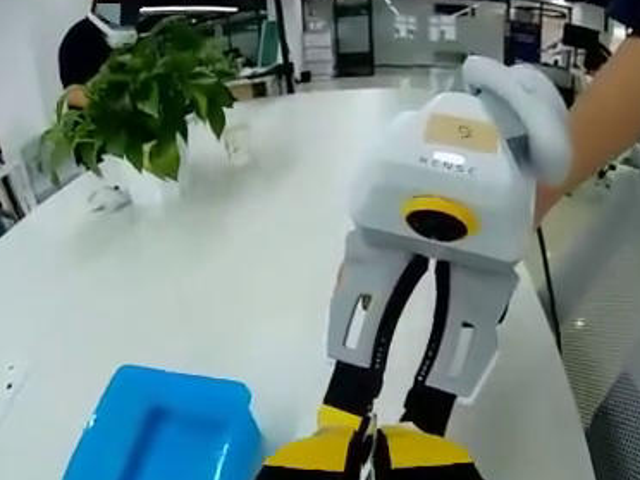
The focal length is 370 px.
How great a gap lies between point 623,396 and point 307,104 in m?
1.426

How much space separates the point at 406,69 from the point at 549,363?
255.62 inches

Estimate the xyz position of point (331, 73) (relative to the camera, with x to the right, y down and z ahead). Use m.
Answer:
(0.136, -3.058, 6.168)

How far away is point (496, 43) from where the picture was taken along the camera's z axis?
198.03 inches

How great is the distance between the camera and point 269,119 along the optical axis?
47.76 inches

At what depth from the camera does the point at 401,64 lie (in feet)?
19.175

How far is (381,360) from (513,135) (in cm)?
11.3

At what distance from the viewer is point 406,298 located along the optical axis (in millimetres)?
176

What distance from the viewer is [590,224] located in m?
0.285

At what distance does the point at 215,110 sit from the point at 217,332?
41.6 centimetres

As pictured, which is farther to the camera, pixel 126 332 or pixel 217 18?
pixel 217 18

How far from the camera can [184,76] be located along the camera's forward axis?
54.2 cm

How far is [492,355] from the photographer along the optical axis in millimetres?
145

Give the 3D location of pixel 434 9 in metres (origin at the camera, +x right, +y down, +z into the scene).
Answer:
(1.824, -4.042, 5.148)

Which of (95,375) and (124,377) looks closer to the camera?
(124,377)

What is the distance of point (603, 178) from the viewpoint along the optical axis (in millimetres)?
1944

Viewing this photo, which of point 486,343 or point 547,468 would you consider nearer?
point 486,343
